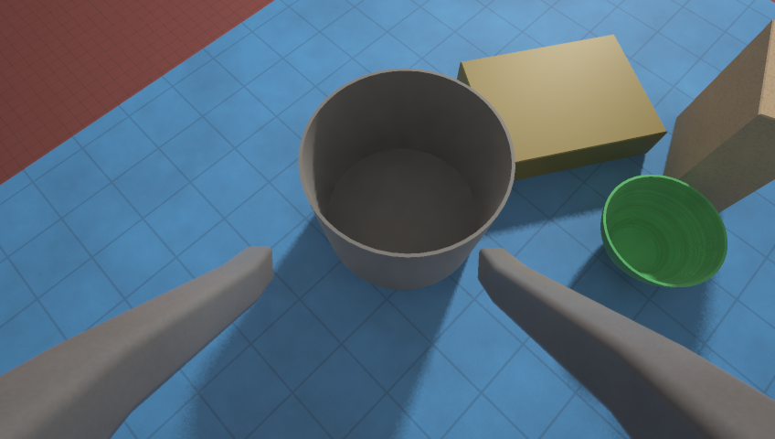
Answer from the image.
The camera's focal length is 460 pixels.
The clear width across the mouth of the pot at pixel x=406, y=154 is 4.9 inches.
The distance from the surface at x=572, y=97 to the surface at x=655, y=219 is 4.4 inches.
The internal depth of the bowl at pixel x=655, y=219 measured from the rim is 1.7 inches.
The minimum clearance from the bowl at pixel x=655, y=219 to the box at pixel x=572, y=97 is 1.4 inches.
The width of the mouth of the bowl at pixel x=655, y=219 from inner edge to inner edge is 3.1 inches.
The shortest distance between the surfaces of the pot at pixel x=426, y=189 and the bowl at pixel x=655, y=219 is 2.9 inches.
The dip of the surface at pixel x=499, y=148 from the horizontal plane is 87 deg.
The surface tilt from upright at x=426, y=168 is 90 deg.
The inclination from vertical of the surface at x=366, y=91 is 3 deg.
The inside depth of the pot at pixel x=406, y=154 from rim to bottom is 3.5 inches.
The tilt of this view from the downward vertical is 23 deg.
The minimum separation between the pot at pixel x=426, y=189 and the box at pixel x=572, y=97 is 0.6 inches.
